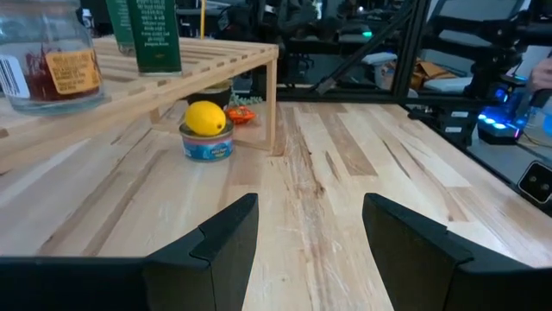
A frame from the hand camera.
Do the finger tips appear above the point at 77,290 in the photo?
Yes
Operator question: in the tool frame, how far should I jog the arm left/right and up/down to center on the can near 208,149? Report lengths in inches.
Left by 4.6 in / down by 3.0 in
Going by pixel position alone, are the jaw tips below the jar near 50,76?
Yes
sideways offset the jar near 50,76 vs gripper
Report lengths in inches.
Left by 4.6 in
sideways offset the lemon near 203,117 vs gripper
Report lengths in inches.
Left by 4.7 in
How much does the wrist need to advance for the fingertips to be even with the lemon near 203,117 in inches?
12.0 in
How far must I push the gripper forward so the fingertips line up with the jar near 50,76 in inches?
1.5 in
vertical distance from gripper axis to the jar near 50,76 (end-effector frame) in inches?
Up by 1.9 in
